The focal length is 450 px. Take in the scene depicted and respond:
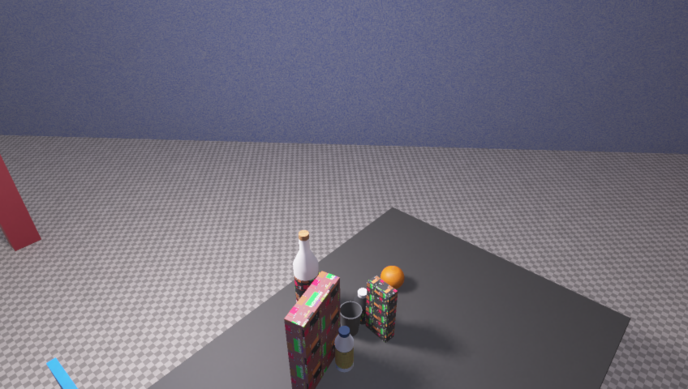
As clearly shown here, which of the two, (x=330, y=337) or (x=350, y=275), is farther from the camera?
(x=350, y=275)

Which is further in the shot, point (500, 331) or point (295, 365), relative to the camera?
point (500, 331)

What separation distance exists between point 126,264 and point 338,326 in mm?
1756

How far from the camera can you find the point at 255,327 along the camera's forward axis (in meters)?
1.39

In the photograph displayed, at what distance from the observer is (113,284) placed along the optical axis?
2403mm

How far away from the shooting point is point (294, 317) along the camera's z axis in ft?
3.48

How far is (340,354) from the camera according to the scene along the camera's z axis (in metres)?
1.22

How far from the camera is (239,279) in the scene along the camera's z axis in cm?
243.5

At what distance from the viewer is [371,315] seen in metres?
1.34

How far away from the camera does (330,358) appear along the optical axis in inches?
50.02

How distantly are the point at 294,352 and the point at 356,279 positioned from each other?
0.49 meters

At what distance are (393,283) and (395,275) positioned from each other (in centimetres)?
2.4

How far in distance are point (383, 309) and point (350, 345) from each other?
0.14 meters

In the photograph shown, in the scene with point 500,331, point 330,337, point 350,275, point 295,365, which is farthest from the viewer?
point 350,275

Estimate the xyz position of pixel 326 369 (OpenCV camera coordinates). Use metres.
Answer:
(-0.049, 0.490, 1.262)

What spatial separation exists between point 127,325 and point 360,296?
1.41 meters

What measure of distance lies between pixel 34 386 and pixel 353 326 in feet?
4.98

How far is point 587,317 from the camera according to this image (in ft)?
4.66

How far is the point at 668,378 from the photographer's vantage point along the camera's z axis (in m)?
1.93

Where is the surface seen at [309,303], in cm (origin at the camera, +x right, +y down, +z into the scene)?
(-8.4, 26.6, 109.7)

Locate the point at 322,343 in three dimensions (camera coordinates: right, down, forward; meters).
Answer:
(-0.056, 0.390, 1.178)

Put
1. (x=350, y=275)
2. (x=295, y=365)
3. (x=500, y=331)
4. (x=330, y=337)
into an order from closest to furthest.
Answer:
(x=295, y=365)
(x=330, y=337)
(x=500, y=331)
(x=350, y=275)
